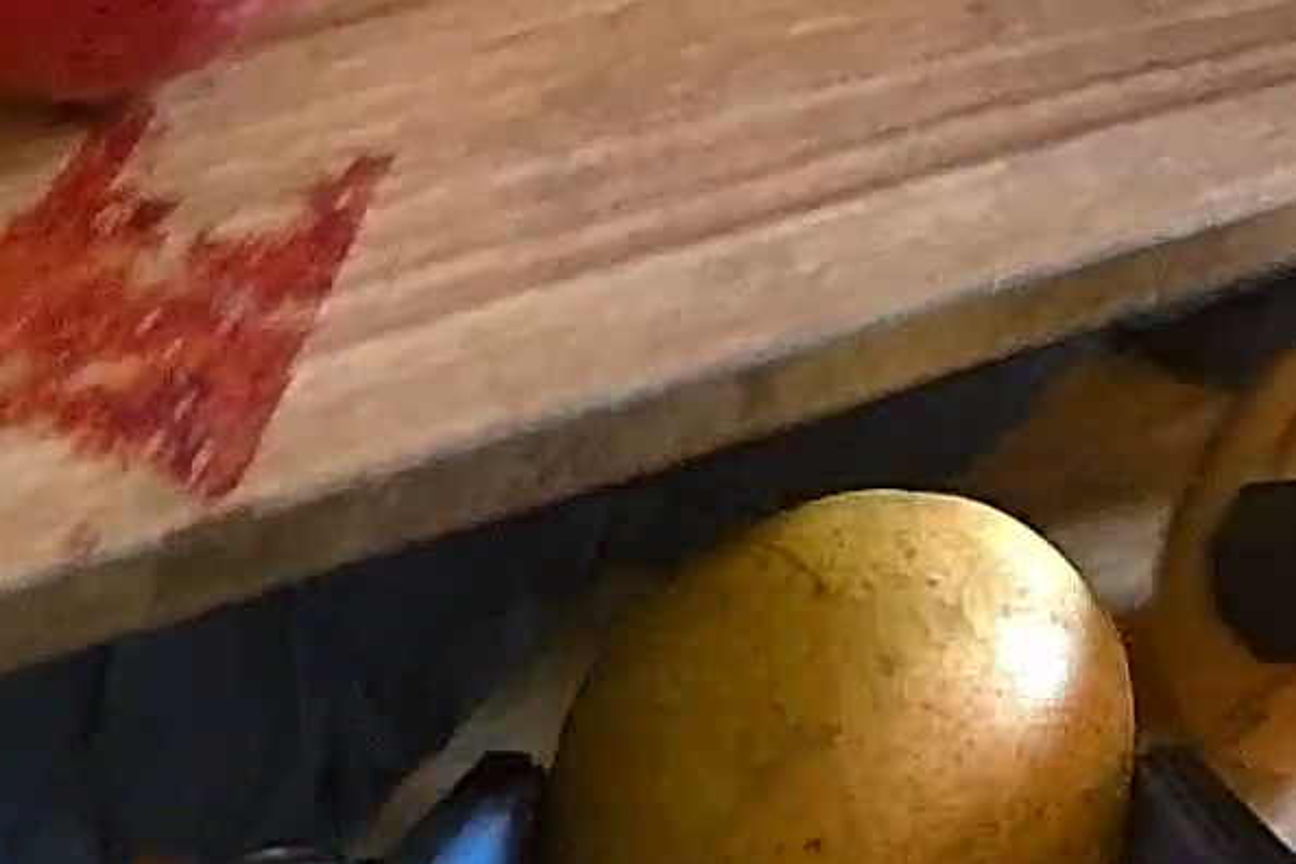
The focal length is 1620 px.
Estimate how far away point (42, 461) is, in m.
0.122
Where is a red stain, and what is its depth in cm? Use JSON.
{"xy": [99, 326], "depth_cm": 13.2}
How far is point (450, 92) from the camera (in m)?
0.156
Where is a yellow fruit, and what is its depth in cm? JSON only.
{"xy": [838, 777], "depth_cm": 12.3}
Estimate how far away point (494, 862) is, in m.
0.126
